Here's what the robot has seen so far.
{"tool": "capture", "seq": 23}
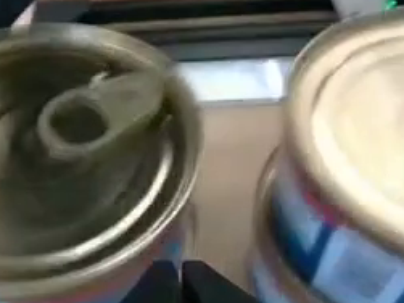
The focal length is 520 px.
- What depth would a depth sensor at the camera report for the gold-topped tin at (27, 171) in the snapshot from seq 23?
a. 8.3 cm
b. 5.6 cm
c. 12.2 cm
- c.
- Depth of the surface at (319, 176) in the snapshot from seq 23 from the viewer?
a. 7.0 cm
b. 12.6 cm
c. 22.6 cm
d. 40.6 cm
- b.
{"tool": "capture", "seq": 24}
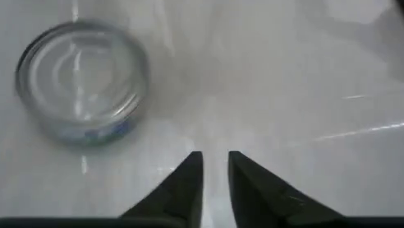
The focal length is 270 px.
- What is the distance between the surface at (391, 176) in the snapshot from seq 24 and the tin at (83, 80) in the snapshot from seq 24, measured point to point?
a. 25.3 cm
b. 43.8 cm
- a.
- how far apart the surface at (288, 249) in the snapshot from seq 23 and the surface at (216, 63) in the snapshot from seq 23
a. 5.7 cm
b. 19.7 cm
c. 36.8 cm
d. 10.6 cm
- c.
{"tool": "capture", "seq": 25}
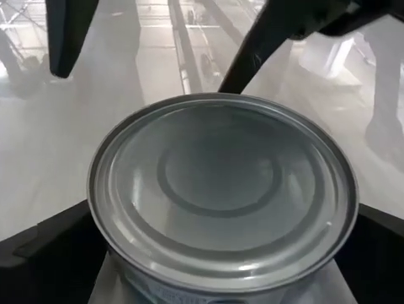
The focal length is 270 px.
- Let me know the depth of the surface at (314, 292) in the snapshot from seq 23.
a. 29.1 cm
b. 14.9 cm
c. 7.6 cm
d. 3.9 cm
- b.
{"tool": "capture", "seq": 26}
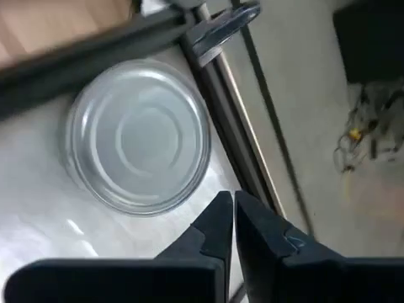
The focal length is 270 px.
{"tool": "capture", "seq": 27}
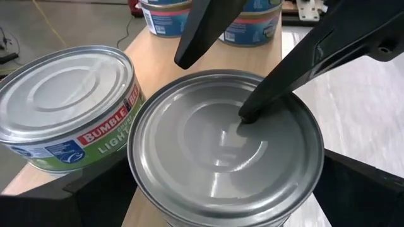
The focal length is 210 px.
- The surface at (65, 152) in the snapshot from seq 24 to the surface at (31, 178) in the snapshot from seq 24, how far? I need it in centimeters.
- 2.6 cm.
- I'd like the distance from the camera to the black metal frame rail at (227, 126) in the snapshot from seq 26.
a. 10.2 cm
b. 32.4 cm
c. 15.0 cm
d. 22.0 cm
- d.
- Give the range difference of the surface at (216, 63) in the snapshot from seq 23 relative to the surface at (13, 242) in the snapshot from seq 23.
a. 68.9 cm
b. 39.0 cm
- b.
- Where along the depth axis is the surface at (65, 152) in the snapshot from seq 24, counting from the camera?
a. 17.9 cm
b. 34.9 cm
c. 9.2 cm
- a.
